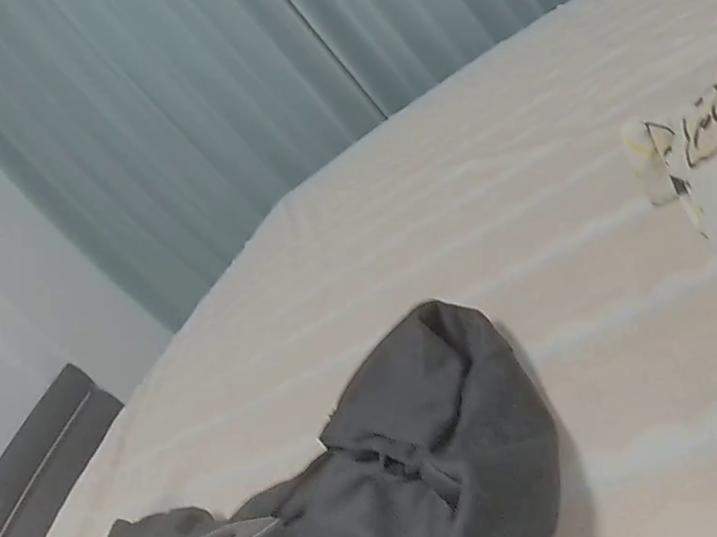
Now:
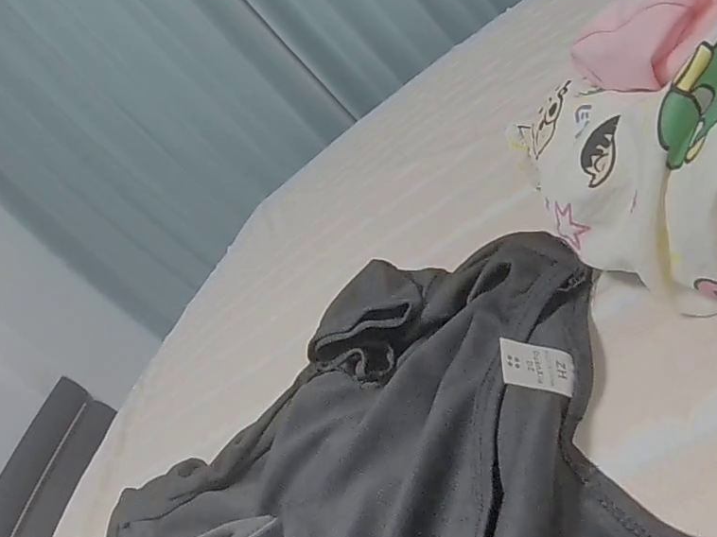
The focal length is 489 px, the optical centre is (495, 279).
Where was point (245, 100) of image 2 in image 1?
[271, 89]
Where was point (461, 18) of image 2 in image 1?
[500, 13]
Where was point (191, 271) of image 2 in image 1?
[206, 264]
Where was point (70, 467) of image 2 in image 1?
[70, 458]
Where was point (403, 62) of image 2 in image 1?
[437, 57]
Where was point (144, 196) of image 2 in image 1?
[161, 183]
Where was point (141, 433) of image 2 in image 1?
[141, 447]
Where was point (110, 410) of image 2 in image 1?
[114, 404]
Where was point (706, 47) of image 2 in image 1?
out of view
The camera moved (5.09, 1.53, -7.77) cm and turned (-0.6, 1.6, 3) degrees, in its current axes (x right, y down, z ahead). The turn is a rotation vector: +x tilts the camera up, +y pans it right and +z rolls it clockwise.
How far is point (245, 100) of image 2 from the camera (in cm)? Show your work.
Same point in image 1: (271, 89)
Lens distortion: too large to triangulate
Depth ~ 152.7 cm
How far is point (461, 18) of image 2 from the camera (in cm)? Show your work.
Same point in image 1: (500, 13)
Lens distortion: too large to triangulate
Depth ~ 139.6 cm
